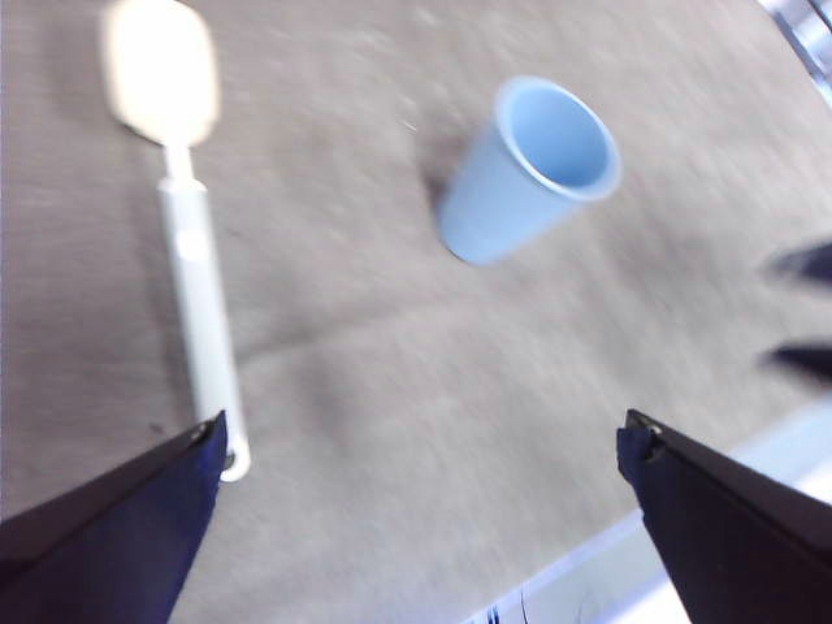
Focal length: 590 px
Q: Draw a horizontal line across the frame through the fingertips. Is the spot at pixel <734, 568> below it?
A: yes
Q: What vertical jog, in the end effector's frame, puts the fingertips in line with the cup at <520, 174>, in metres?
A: up 0.028
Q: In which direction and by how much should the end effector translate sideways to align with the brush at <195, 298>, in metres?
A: left 0.120
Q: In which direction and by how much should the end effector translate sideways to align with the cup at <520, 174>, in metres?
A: right 0.054
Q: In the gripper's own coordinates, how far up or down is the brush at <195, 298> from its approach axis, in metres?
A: down 0.029
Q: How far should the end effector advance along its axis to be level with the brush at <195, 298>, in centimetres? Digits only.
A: 17.6
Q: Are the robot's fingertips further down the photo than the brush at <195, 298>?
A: yes
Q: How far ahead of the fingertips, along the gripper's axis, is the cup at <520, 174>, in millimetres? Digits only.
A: 227
